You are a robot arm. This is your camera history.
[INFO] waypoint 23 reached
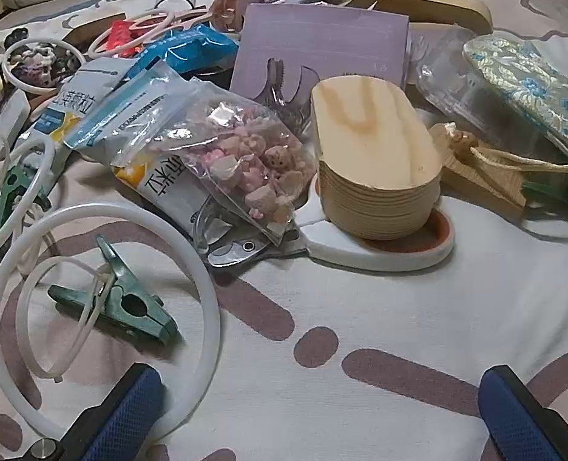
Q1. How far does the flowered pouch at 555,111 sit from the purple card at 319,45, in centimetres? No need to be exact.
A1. 12

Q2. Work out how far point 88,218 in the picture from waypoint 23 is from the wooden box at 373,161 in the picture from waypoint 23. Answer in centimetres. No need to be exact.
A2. 12

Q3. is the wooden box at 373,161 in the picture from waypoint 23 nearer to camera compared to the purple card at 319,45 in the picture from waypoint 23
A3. Yes

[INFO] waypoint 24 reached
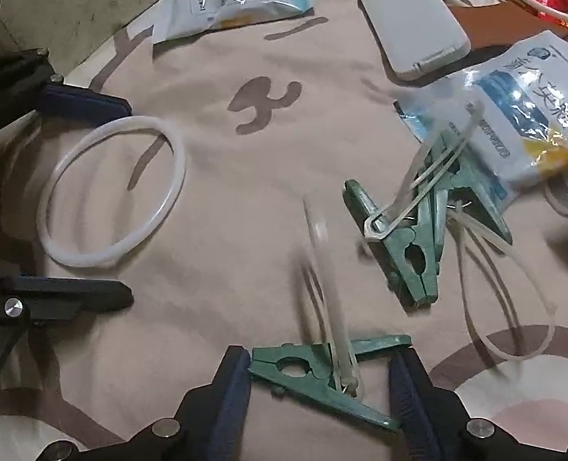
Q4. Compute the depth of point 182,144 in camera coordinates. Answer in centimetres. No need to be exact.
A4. 16

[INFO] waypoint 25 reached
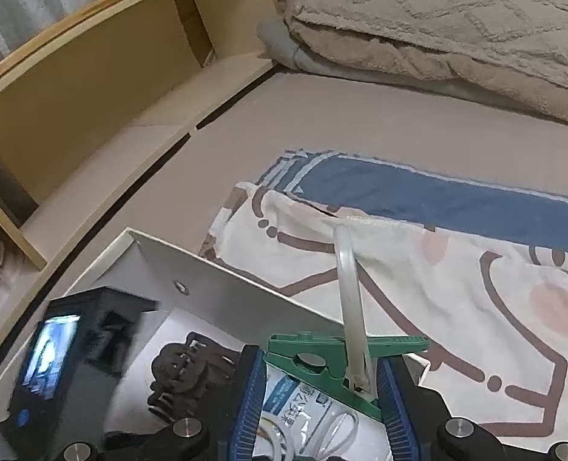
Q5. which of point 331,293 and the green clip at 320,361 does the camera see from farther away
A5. point 331,293

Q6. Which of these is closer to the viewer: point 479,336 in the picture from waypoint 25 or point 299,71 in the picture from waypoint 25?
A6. point 479,336 in the picture from waypoint 25

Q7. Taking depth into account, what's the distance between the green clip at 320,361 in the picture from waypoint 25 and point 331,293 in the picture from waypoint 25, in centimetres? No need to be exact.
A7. 22

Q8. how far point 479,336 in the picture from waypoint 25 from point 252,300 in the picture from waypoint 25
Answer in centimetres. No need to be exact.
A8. 18

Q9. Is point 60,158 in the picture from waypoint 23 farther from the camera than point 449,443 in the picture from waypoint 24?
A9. Yes

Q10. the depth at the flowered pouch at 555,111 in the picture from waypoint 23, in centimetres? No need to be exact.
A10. 12

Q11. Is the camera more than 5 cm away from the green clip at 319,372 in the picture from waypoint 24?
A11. Yes

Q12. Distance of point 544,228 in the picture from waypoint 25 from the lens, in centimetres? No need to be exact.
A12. 31

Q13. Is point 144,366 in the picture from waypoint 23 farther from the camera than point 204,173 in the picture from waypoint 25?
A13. No

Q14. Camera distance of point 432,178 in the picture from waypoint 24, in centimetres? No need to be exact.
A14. 12

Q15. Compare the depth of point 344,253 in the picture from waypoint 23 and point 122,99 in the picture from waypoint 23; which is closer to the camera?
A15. point 344,253 in the picture from waypoint 23

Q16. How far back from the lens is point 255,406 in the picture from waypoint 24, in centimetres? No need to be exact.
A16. 11

